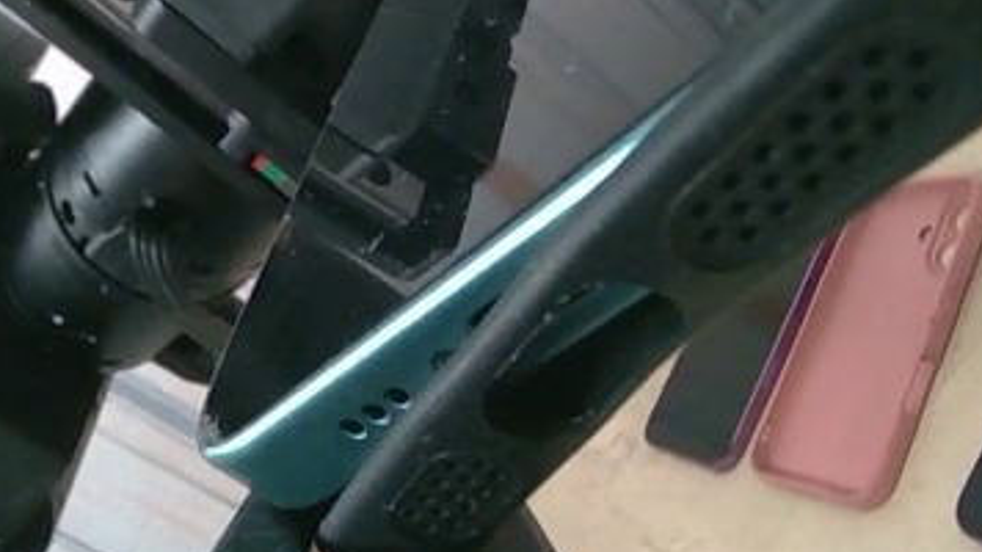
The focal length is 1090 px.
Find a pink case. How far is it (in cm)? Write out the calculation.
Pixel: (870, 340)
Edge pixels: (814, 494), (933, 176)
Size in the image = sqrt((933 - 814)^2 + (494 - 176)^2) = 340 px
Real size: about 15.2 cm
Distance from the camera = focal length * real size / size in the image = 1090 * 15.2 / 340 = 48.7 cm
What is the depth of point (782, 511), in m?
0.458
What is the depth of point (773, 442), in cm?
48.0
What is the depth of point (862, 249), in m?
0.501
